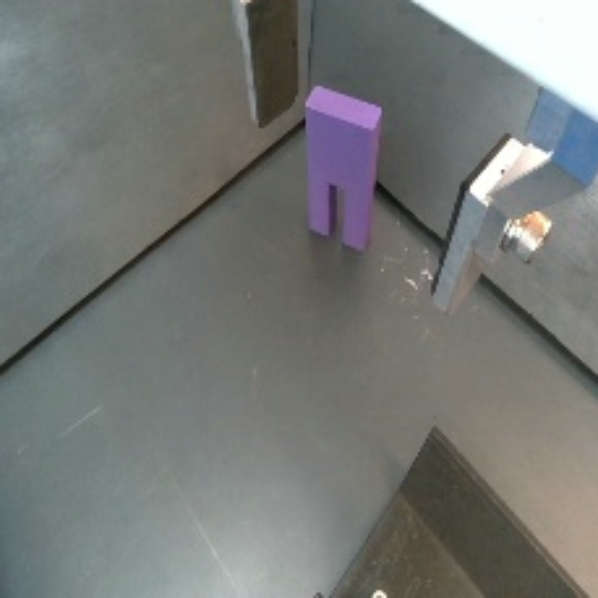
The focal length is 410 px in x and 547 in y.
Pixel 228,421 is 0.000m above the tabletop.
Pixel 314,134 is 0.084m above the tabletop.
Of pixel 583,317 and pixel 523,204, pixel 523,204 is higher.
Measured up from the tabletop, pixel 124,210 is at 0.031m.
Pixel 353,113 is 0.100m above the tabletop.
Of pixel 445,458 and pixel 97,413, pixel 97,413 is lower.
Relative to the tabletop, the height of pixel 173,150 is 0.041m.
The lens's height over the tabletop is 0.280m.
